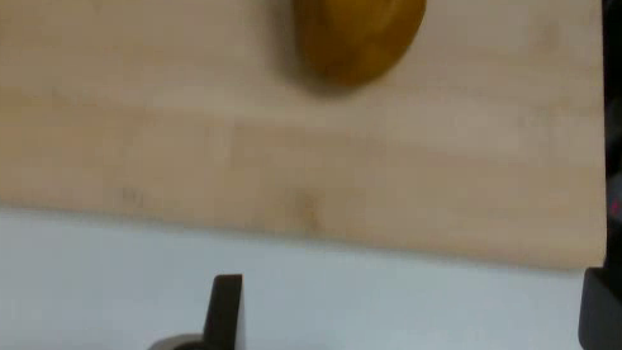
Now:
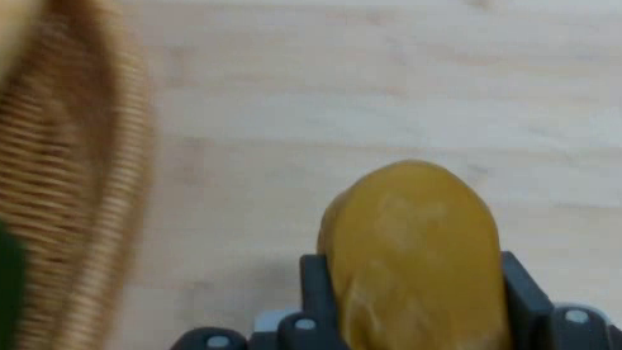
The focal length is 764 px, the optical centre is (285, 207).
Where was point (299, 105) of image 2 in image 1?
out of view
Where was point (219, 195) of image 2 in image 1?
out of view
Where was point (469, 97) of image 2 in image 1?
out of view
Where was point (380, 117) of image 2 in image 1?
out of view
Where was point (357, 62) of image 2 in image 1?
out of view
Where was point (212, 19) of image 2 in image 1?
out of view
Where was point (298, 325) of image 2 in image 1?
on the gripper
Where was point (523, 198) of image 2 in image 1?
out of view
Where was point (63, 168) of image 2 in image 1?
out of view
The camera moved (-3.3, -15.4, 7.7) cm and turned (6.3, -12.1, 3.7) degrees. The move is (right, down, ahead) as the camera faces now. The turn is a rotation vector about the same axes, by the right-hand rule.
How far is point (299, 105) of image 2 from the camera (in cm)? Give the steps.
Same point in image 1: out of view, so can't triangulate
Depth: about 33.4 cm
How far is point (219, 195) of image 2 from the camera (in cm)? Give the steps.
Same point in image 1: out of view, so can't triangulate
Depth: about 31.8 cm
